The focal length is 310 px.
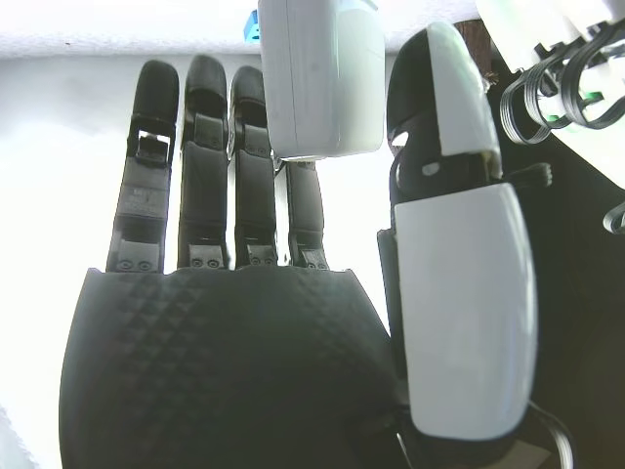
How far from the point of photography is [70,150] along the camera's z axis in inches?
12.37

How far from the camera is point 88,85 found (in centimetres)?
30.7

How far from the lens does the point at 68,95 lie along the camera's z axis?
0.989ft

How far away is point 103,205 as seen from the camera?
340 millimetres
